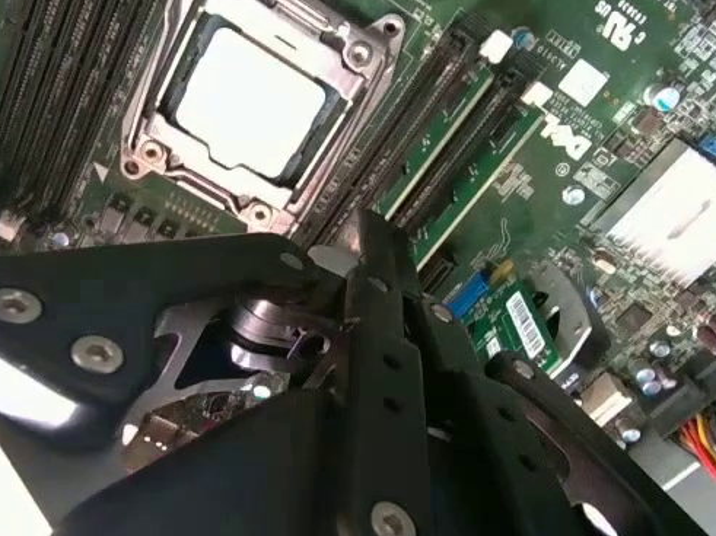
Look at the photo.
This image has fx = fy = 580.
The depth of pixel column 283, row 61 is 19 centimeters.
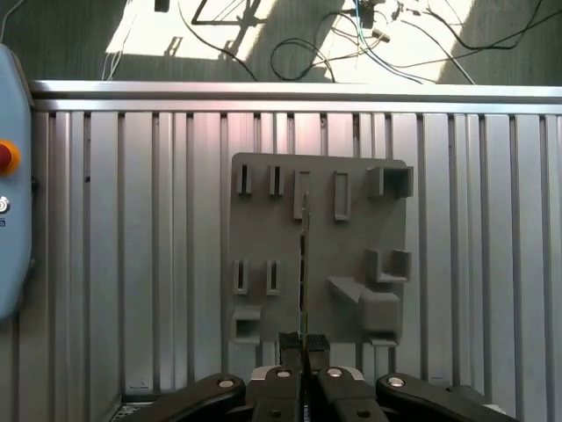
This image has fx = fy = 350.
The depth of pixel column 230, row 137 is 41 centimeters.
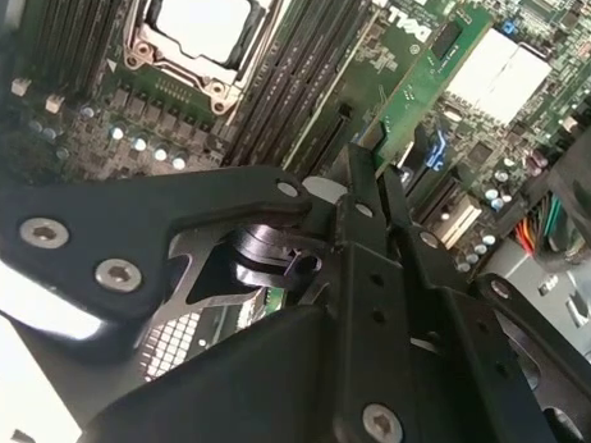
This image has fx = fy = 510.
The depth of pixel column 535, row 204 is 30 centimeters.
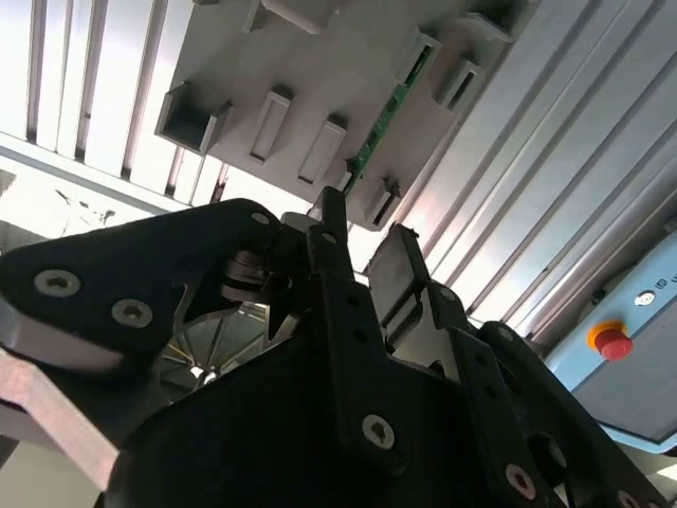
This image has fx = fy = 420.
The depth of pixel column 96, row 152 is 36 centimeters.
